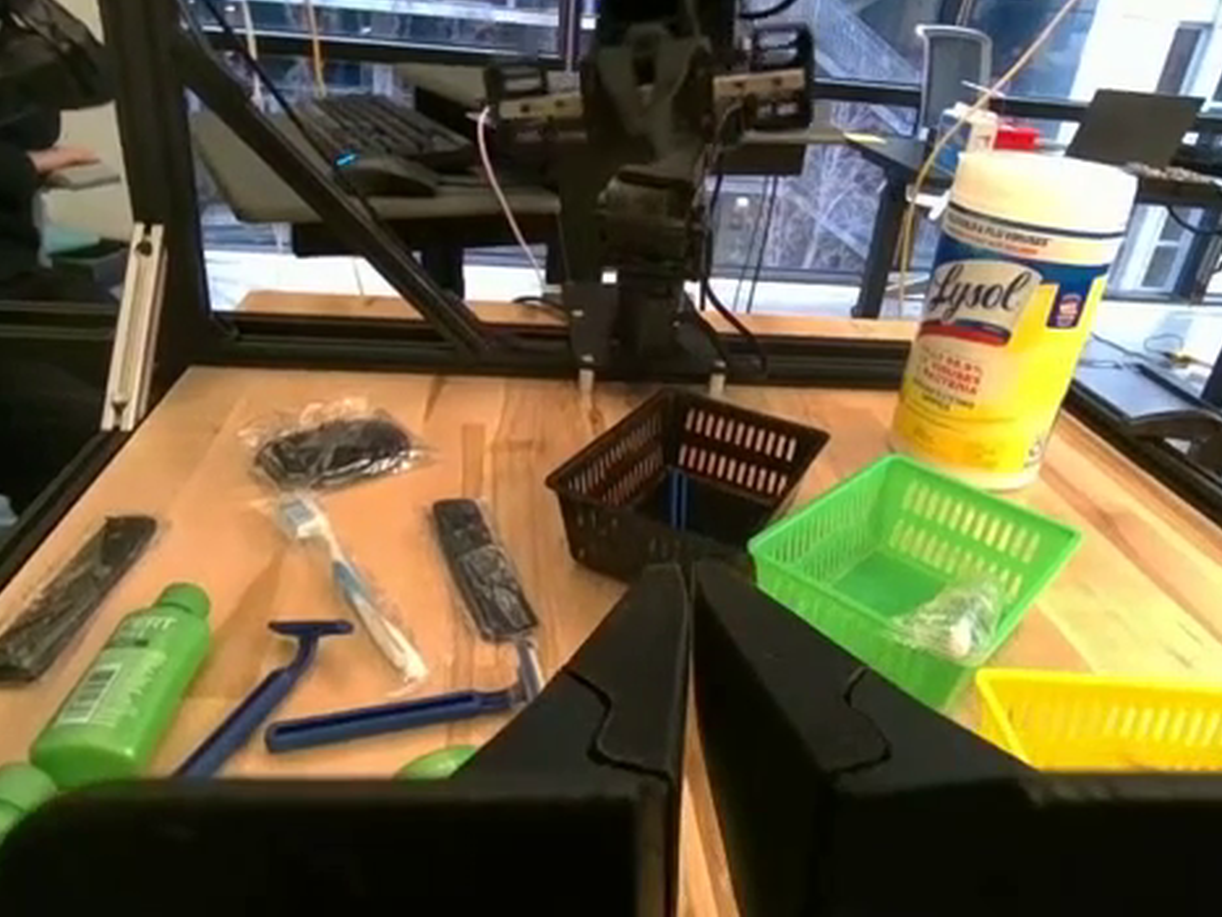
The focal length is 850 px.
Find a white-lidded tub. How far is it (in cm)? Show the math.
Pixel: (1022, 317)
Edge pixels: (928, 286), (1089, 332)
Size in pixels = √((1089 − 928)² + (332 − 286)²) = 167 px
Physical size ≈ 10.0 cm
Depth = focal length × physical size / size in pixels = 850 × 10.0 / 167 = 50.9 cm
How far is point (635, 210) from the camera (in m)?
0.626
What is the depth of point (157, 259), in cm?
59.1
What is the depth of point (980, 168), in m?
0.520
